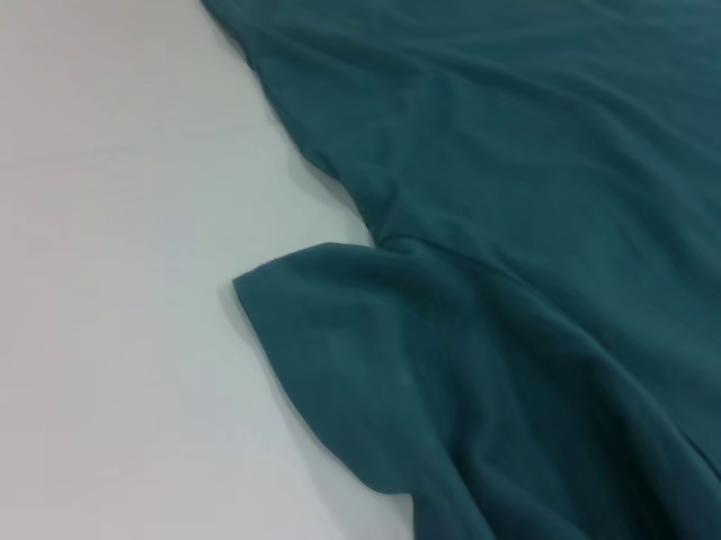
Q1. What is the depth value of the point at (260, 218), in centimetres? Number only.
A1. 31.4

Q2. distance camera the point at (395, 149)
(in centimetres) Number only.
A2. 36.0

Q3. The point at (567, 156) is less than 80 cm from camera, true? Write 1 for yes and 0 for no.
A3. 1

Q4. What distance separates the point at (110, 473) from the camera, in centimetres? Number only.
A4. 21.9

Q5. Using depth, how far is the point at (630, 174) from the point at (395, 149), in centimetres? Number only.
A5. 12.1

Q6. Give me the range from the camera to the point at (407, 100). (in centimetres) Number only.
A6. 39.6

